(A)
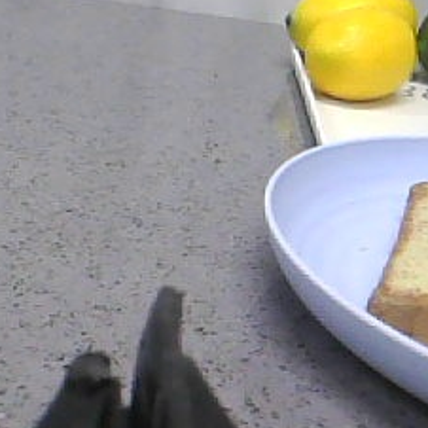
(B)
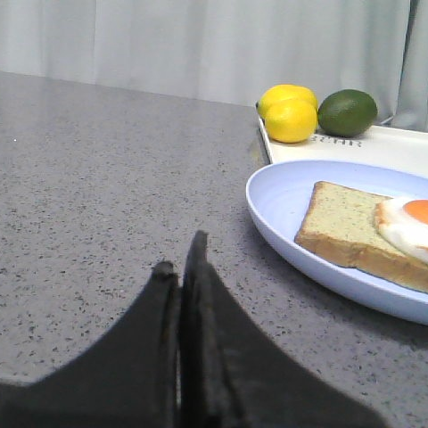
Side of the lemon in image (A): right.
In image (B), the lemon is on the right.
